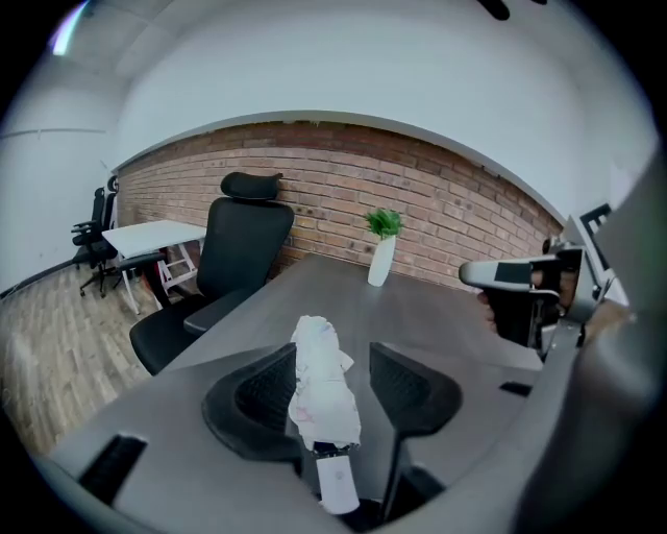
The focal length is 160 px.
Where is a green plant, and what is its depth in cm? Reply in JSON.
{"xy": [386, 223], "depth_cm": 51.2}
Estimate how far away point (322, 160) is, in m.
0.695
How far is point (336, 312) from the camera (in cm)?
40.2
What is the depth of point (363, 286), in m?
0.581
